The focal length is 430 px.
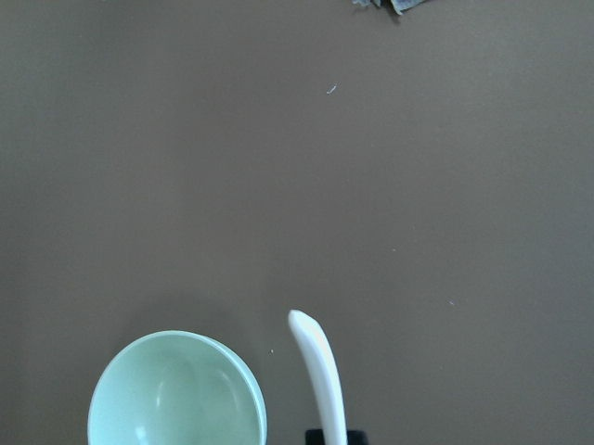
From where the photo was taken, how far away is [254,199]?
1.201 feet

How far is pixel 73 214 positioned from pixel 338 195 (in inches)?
9.96

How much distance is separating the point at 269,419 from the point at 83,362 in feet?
0.581

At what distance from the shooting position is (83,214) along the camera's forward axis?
40.5 centimetres

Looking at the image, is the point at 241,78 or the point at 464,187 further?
the point at 241,78

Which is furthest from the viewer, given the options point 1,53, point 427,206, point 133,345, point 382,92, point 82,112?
point 1,53

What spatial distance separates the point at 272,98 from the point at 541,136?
0.216 meters

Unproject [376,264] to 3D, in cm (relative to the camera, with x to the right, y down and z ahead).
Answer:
(6.1, 3.4, 33.4)

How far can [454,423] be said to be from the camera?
305mm

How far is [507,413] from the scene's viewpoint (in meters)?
0.298

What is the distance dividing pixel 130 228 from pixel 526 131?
0.340 m

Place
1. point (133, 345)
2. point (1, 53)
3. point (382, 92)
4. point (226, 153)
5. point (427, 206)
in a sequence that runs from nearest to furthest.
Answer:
point (133, 345), point (427, 206), point (382, 92), point (226, 153), point (1, 53)

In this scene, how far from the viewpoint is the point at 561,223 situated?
30.8cm

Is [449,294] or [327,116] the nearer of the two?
[449,294]

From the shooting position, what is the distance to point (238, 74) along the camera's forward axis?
15.26 inches

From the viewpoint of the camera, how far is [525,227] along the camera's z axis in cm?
31.3

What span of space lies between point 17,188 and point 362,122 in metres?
0.346

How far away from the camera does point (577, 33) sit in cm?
32.4

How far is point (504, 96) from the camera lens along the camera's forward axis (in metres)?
0.330

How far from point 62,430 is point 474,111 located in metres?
0.440

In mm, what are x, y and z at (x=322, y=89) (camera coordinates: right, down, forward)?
(21, -113, 366)

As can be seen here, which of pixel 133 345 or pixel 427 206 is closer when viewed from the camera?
pixel 133 345

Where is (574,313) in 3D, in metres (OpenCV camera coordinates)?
(0.192, 0.064, 0.297)
